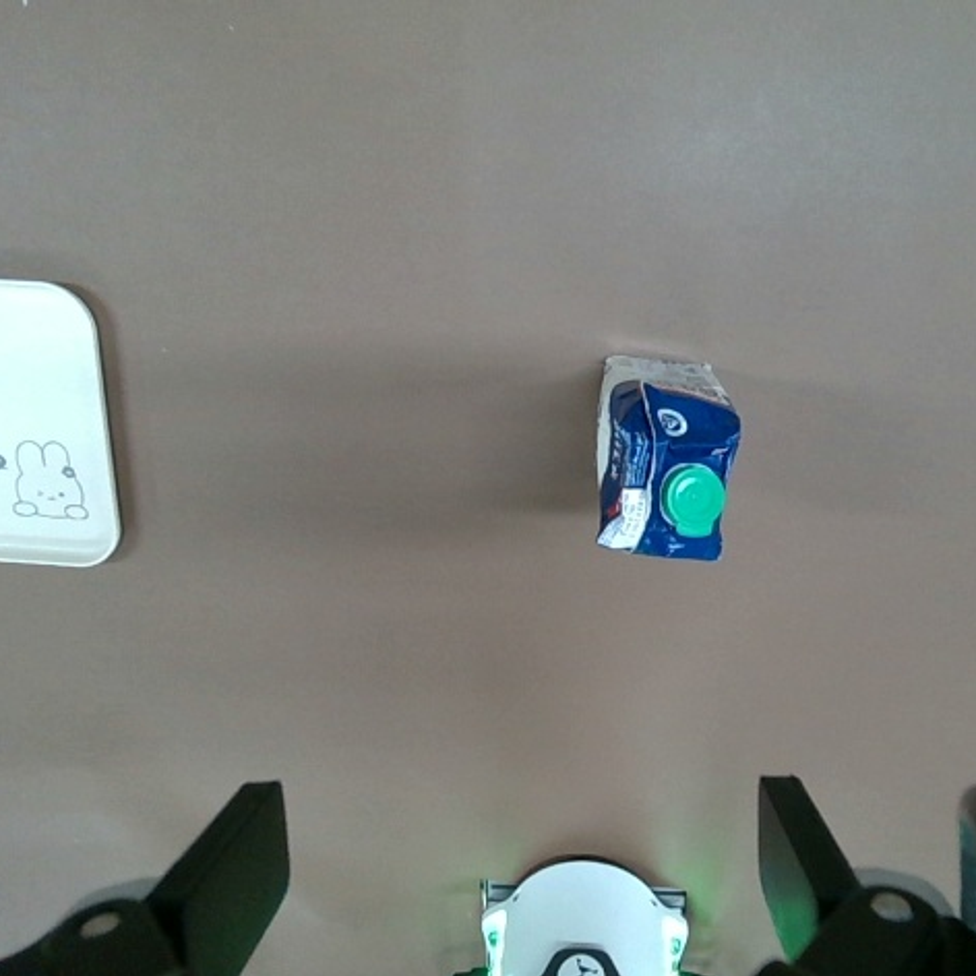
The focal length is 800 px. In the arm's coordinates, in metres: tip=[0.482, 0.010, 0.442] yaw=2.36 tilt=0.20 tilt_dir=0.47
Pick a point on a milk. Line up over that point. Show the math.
Milk: pixel (664, 460)
Where the gripper would land: (592, 399)
Offset right in the image ≈ 0.042 m
Offset up in the image ≈ 0.005 m (measured parallel to the ground, though from here the point appears below the landing spot)
Image right, in the arm's axes = (cos(yaw), sin(yaw)) = (cos(2.36), sin(2.36)) = (-0.710, 0.704)
Image up, in the arm's axes = (-sin(yaw), cos(yaw)) = (-0.704, -0.710)
Move = offset right * image right + offset up * image up = 0.042 * (-0.710, 0.704) + 0.005 * (-0.704, -0.710) = (-0.033, 0.026) m
Target = tip + move = (0.482, 0.010) + (-0.033, 0.026) = (0.449, 0.036) m
Distance to move = sqrt((-0.033)^2 + 0.026^2) = 0.042 m
Lined up already (within 0.02 m)? 0.042 >= 0.02, so no
